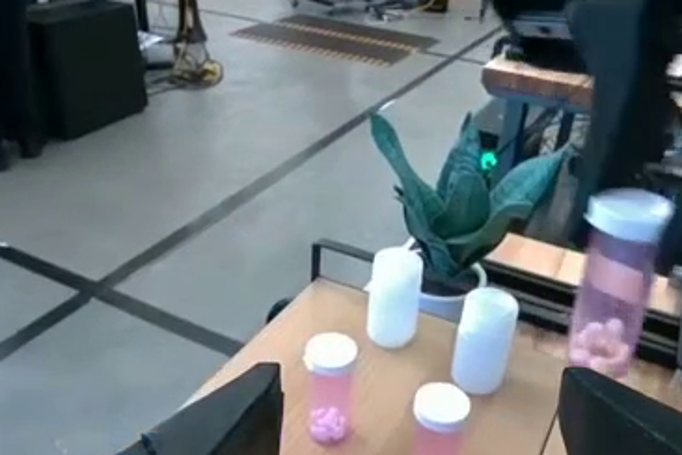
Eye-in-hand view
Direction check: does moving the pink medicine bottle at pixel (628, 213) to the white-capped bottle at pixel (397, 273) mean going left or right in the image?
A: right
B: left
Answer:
B
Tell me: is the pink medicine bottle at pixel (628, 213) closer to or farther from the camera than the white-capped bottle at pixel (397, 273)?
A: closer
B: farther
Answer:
A
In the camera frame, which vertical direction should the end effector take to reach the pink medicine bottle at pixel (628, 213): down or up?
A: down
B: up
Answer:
B
